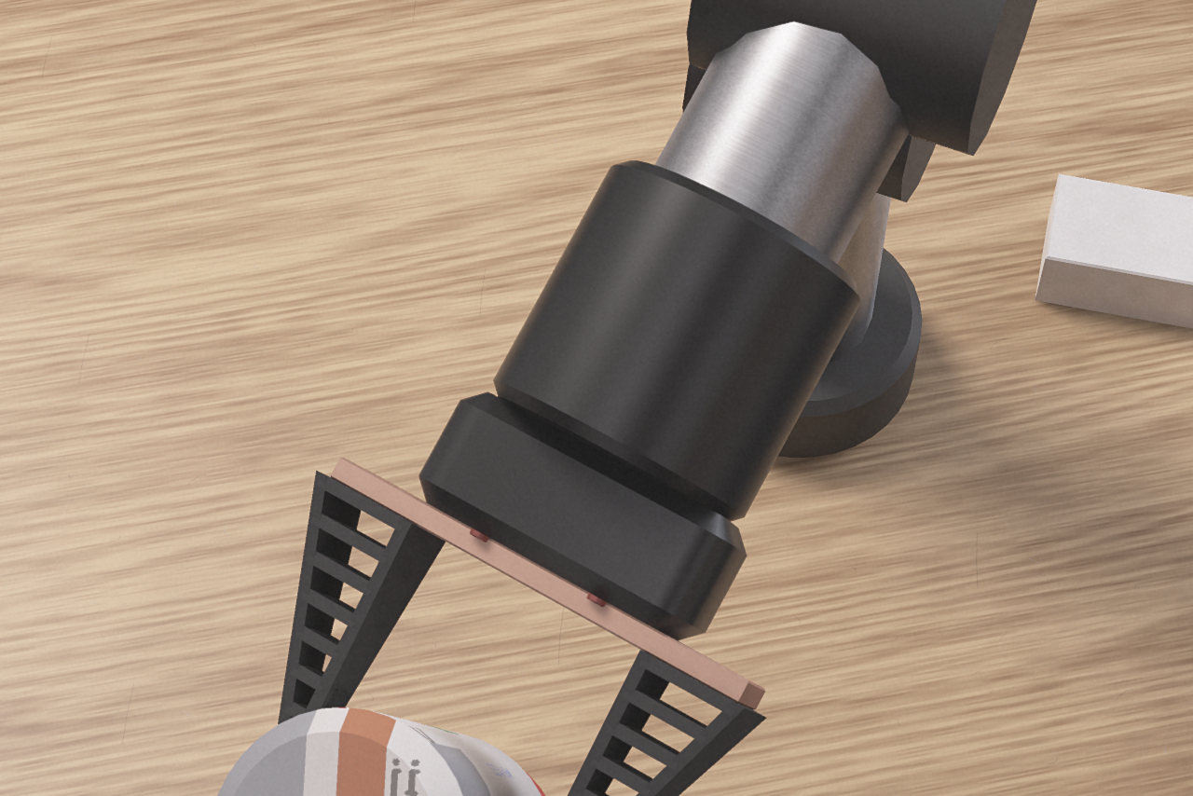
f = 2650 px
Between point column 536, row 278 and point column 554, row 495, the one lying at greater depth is point column 536, row 278.
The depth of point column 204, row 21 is 42.7 inches.
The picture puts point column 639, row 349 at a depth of 24.6 inches.
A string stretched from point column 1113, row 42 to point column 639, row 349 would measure 20.3 inches.
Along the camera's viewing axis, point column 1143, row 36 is 42.7 inches out.
